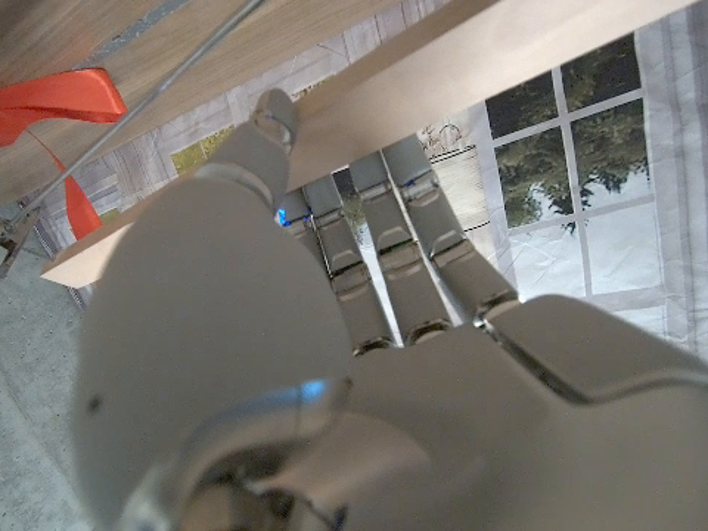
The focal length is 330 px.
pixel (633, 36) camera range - 0.447 m
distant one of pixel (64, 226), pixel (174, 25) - pixel (64, 226)
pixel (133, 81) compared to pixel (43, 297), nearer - pixel (133, 81)
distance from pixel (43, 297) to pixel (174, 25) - 0.840 m
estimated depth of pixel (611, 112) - 0.466 m
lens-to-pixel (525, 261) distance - 0.533 m
